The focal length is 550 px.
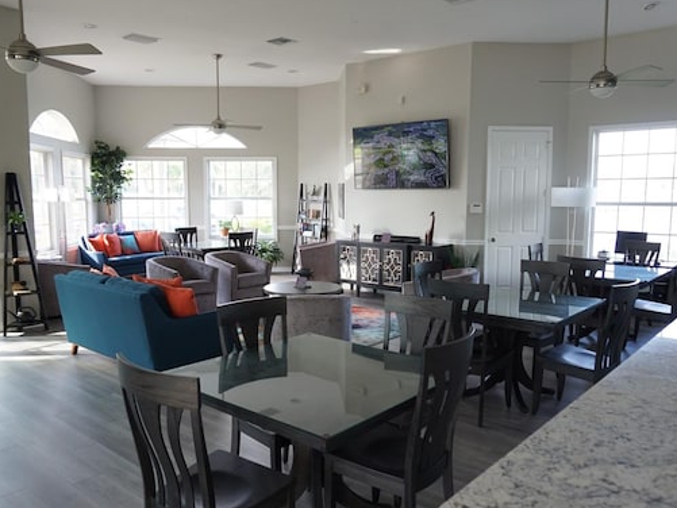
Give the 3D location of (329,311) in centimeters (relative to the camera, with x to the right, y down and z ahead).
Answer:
(-8, 50, 477)

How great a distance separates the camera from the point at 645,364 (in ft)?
5.65

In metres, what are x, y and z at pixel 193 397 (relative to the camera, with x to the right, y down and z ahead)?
(-0.45, 0.45, 1.70)

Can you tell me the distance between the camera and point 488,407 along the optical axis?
4078 mm

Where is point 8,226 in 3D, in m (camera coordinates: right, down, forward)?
(-3.71, -0.31, 6.10)

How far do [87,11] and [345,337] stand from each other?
14.8ft

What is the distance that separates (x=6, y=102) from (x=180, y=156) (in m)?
4.45

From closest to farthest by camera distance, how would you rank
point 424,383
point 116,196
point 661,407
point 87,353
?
point 661,407 → point 424,383 → point 87,353 → point 116,196

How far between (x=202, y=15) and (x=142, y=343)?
3920 millimetres

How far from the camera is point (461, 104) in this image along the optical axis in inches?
296

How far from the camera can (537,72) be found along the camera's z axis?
746 centimetres

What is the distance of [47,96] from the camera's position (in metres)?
8.37

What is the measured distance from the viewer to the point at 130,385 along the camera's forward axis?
182cm

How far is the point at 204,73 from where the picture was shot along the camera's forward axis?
9.31 metres

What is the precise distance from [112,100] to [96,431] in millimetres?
8152

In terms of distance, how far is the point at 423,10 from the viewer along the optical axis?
6099mm

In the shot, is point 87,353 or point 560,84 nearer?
point 87,353

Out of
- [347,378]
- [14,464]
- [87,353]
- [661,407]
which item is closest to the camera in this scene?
[661,407]

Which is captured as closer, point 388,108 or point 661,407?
point 661,407

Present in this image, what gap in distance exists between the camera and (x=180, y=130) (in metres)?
10.6

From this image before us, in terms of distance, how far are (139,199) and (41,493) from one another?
834cm

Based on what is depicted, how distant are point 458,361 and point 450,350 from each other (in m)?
0.08

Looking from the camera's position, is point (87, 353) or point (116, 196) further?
point (116, 196)
